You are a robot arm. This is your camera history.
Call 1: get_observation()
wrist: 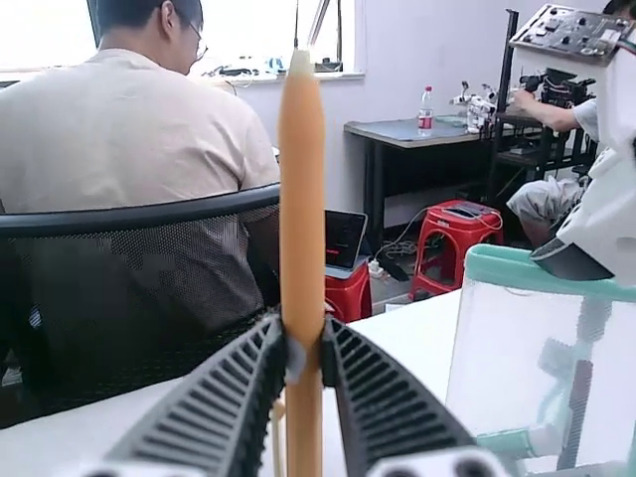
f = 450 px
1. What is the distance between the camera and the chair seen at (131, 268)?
62.6 cm
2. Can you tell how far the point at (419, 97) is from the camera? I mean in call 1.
243.0 cm
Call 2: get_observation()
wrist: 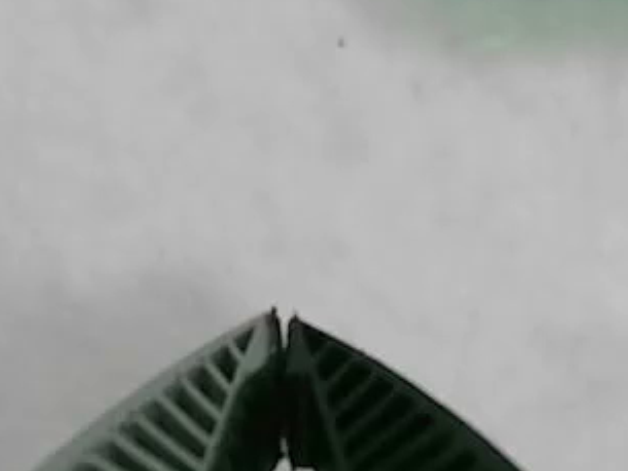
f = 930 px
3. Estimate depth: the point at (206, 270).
20.0 cm
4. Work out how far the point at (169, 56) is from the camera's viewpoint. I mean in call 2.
20.2 cm
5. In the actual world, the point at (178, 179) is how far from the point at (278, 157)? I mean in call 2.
2.3 cm
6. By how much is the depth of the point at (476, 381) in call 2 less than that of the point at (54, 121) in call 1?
45.5 cm
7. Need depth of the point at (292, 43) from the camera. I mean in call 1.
214.2 cm
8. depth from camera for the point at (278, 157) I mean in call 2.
19.8 cm
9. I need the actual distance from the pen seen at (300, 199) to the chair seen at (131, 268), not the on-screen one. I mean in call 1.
58.0 cm
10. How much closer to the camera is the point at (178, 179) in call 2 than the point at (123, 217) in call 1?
36.7 cm
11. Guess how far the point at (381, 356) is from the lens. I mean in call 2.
19.4 cm
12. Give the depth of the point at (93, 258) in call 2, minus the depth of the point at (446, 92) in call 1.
-227.4 cm
